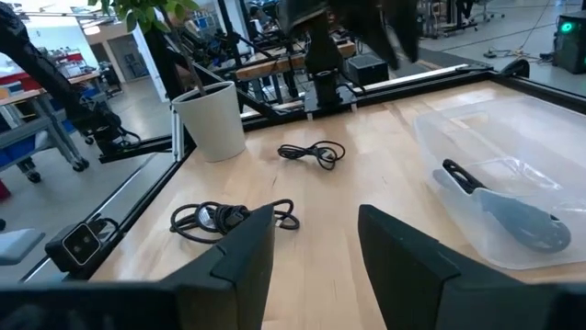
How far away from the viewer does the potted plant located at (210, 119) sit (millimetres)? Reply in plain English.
In this image, the depth of the potted plant located at (210, 119) is roughly 597 millimetres.
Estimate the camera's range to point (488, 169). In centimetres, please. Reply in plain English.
Point (488, 169) sits 38.8 centimetres from the camera.
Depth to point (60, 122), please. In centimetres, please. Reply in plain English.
The range from the camera to point (60, 122) is 364.1 centimetres.
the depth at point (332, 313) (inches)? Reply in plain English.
Point (332, 313) sits 10.1 inches from the camera.
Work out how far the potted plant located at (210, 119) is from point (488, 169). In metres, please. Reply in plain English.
distance from the potted plant located at (210, 119) to point (488, 169) is roughly 0.482 metres
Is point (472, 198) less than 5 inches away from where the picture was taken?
No.
